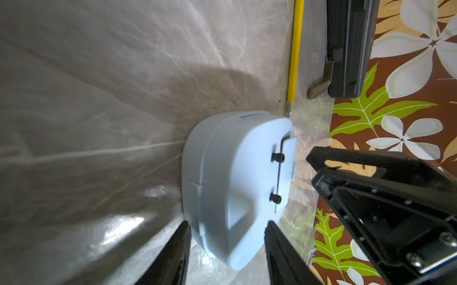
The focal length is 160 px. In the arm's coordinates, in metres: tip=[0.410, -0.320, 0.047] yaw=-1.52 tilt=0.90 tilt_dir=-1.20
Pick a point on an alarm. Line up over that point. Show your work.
Alarm: pixel (235, 173)
Spot straight below the gripper: (227, 231)
Gap right in the picture ≈ -0.004 m
Gap up in the picture ≈ 0.038 m
Picture right, in the arm's axes = (cos(yaw), sin(yaw)) = (cos(-1.52), sin(-1.52)) = (0.051, -0.999)
Picture up, in the arm's axes = (-sin(yaw), cos(yaw)) = (0.999, 0.051)
Move = gap right × picture right + gap up × picture up = -0.004 × (0.051, -0.999) + 0.038 × (0.999, 0.051) = (0.038, 0.006) m
Goal = tip + move = (0.410, -0.320) + (0.038, 0.006) = (0.448, -0.314) m
Length of the move = √(0.038² + 0.006²) = 0.038 m
Lined up before the move (within 0.02 m)? 0.038 ≥ 0.02, so no
